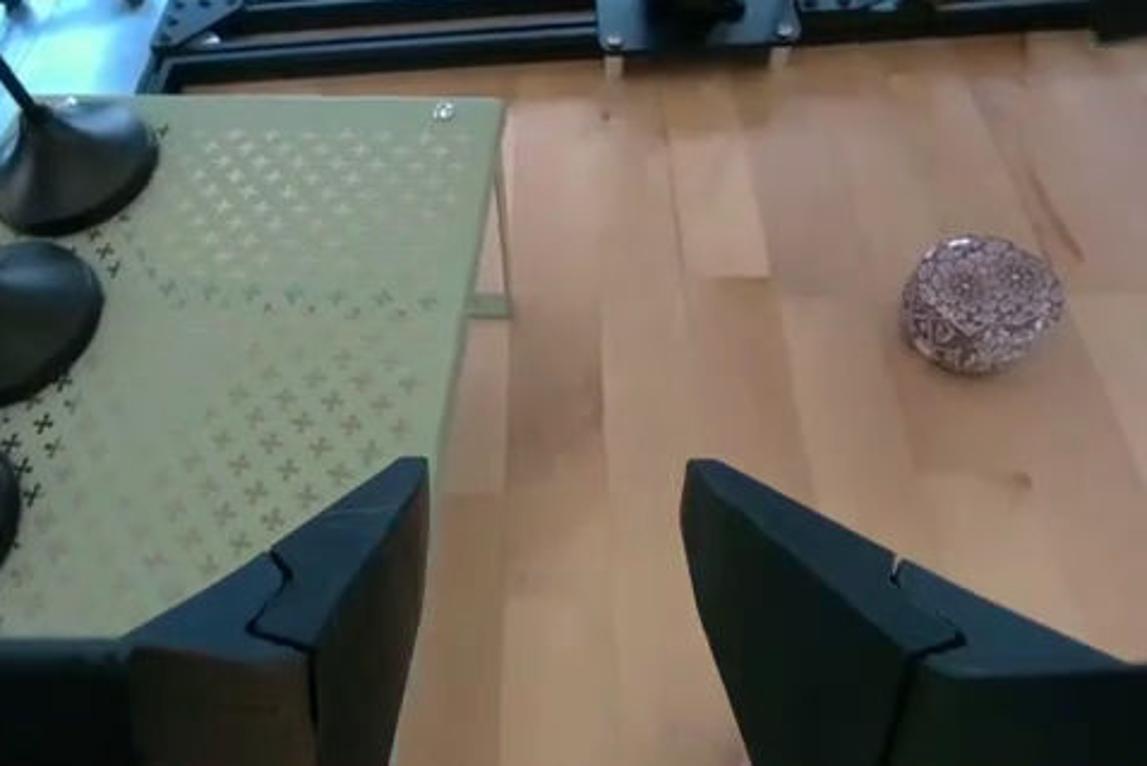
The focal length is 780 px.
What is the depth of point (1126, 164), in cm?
43.0
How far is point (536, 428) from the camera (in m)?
0.38
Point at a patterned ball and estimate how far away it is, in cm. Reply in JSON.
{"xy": [985, 289], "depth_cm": 35.3}
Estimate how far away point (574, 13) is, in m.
0.54
